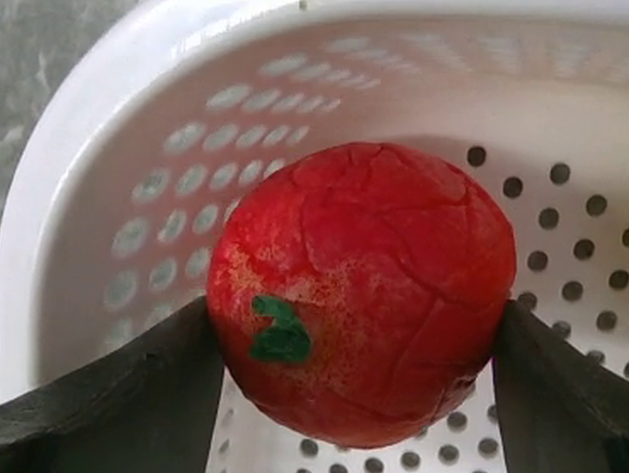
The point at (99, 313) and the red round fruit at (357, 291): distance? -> ~5.0 cm.
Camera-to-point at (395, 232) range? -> ~12.0 cm.
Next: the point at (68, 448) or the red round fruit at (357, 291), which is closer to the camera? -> The point at (68, 448).
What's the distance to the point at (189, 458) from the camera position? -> ~12.3 cm.
